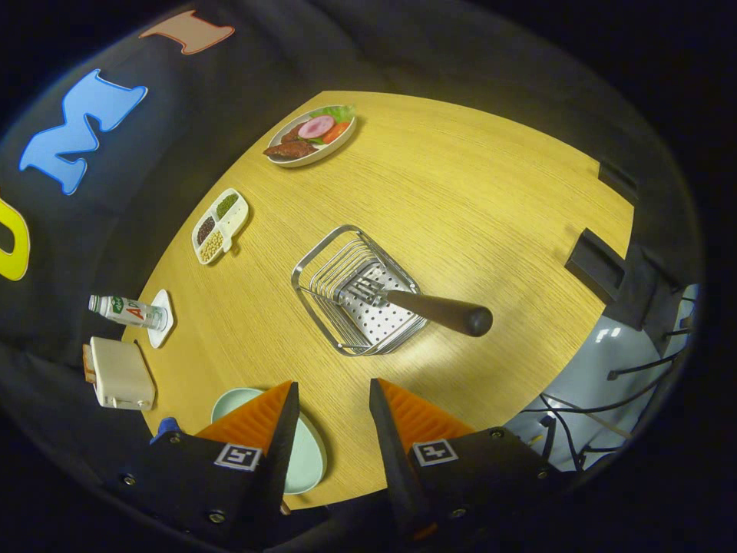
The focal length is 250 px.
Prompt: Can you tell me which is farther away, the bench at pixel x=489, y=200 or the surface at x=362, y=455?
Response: The bench at pixel x=489, y=200 is the farther one.

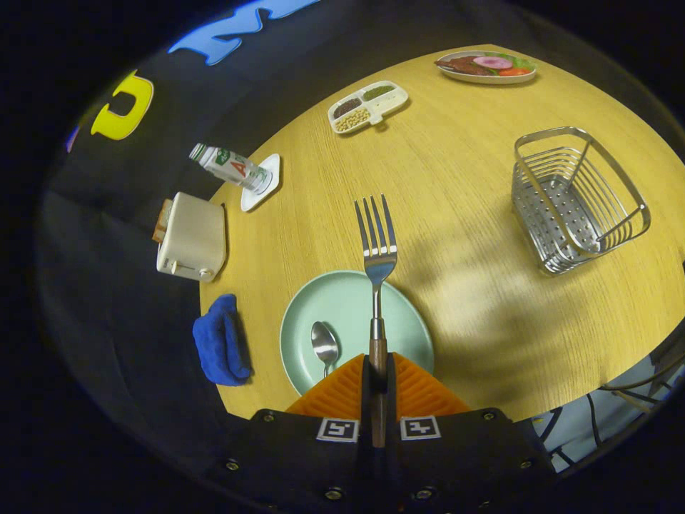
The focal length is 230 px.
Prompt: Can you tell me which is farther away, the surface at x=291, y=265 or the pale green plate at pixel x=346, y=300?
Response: The surface at x=291, y=265 is the farther one.

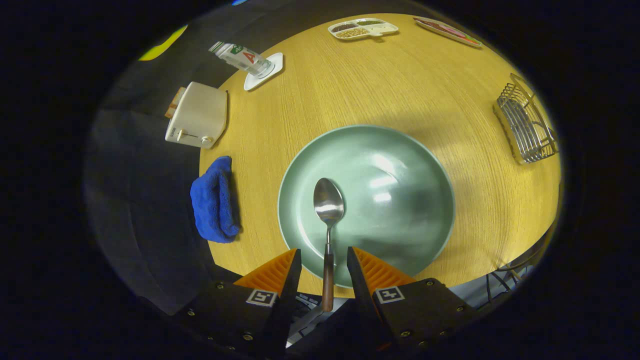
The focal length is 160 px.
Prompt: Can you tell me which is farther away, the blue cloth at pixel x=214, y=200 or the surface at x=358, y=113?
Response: The blue cloth at pixel x=214, y=200 is the farther one.

